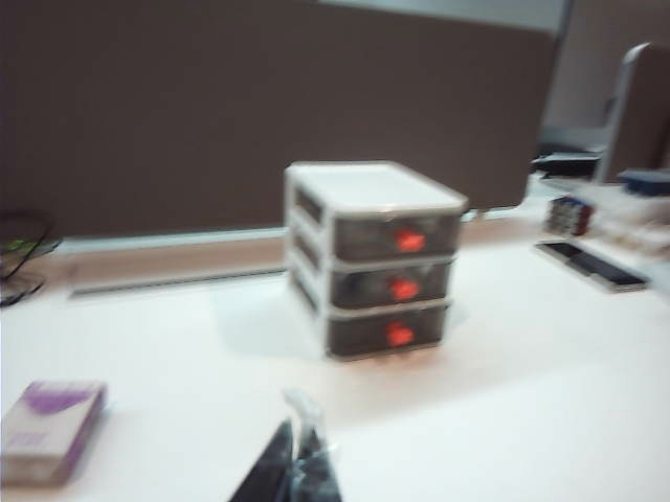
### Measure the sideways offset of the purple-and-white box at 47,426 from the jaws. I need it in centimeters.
18.9 to the left

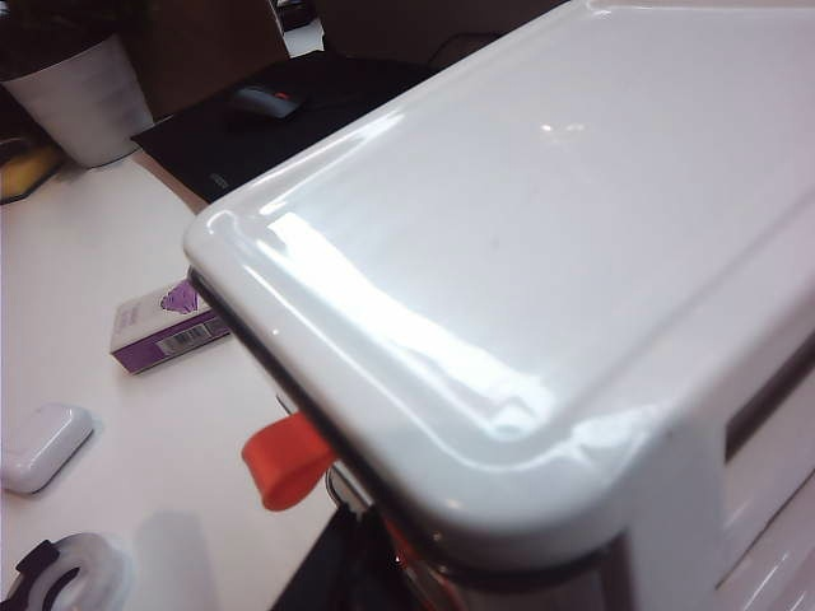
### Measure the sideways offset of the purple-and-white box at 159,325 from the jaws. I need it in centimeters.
16.1 to the left

